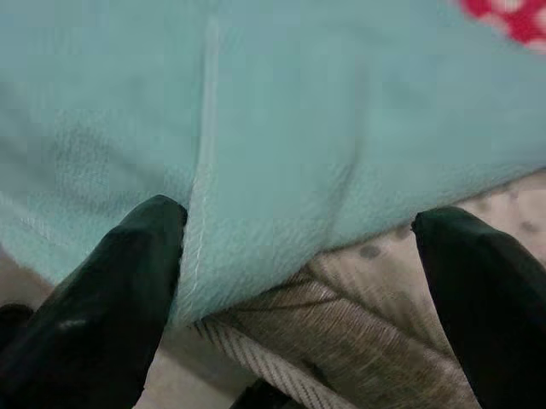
Prompt: depth of the spot at pixel (190, 161)
Response: 10.8 centimetres

Prompt: Need to know if the spot at pixel (444, 122) is further from the camera than the spot at pixel (291, 187). (yes/no)
Response: yes

Prompt: From the camera's point of view, is the spot at pixel (171, 28) more than 9 centimetres away? (yes/no)
Response: yes

Prompt: Which is closer to where the photo was taken from, the spot at pixel (49, 163) or the spot at pixel (293, 75)?
Response: the spot at pixel (49, 163)

